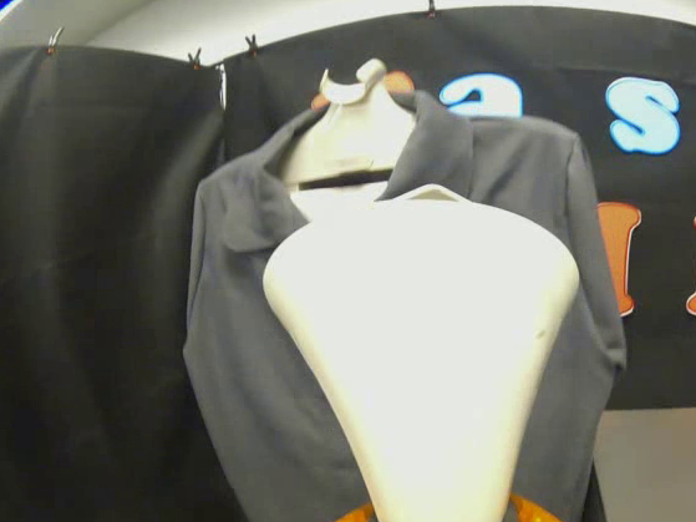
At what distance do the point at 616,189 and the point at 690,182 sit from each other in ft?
0.646

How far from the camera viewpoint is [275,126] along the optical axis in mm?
1008

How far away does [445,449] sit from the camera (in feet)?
0.327

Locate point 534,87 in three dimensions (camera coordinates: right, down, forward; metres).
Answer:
(0.381, -0.472, 0.758)

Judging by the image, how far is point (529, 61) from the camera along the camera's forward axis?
75.0 cm

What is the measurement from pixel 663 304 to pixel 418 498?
927 mm

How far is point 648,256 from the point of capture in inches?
28.10

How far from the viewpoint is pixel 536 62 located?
29.34 inches

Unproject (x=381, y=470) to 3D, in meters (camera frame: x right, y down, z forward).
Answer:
(0.007, 0.072, 0.105)

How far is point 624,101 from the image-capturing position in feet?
2.238

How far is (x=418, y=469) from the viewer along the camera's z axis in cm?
10.0

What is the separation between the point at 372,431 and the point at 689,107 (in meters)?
1.035

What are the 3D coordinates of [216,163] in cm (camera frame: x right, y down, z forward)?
(-37.2, -31.2, 103.2)

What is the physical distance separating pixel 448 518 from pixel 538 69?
3.183 ft

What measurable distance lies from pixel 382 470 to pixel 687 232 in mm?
946

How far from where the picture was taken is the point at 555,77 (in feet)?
2.413

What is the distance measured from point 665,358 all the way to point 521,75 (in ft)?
2.812

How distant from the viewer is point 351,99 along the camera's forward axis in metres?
0.437
